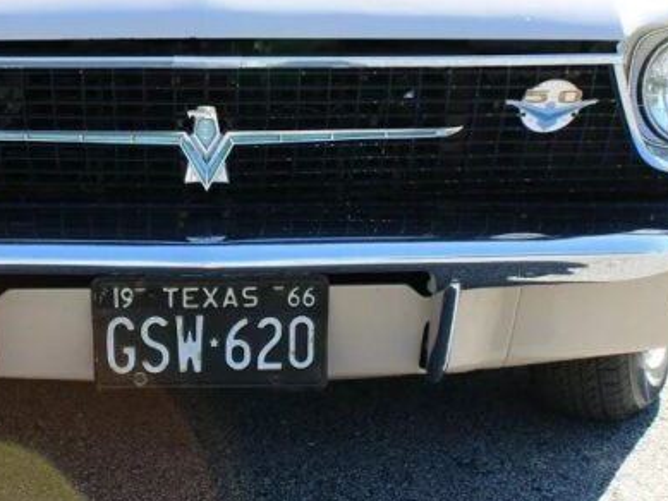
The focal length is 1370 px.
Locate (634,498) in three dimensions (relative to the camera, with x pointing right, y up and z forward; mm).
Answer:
(546, -452, 2621)

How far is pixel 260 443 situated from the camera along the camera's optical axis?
9.12 feet

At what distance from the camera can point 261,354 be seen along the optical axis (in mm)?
2088

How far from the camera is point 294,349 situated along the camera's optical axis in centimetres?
209

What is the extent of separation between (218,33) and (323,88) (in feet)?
0.65

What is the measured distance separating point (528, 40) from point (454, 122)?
0.17 meters

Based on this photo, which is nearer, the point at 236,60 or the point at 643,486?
the point at 236,60

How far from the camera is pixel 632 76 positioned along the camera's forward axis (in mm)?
2260

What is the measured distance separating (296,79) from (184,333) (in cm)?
43

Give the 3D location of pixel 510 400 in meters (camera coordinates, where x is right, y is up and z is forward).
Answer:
(0.38, -0.32, 3.07)

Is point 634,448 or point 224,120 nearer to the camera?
point 224,120

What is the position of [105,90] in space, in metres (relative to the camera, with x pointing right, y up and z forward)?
(-0.35, 0.25, 2.09)

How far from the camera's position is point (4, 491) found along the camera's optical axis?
8.28 feet

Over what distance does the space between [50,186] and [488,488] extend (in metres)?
1.03

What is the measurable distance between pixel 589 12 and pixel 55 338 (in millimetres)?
985

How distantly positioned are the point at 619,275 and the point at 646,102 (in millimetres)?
313

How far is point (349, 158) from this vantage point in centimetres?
221

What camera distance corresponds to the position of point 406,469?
8.85 feet

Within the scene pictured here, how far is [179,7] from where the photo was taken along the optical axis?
2046mm

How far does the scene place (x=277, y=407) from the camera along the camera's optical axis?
9.77ft

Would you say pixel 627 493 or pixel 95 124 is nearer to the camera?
pixel 95 124
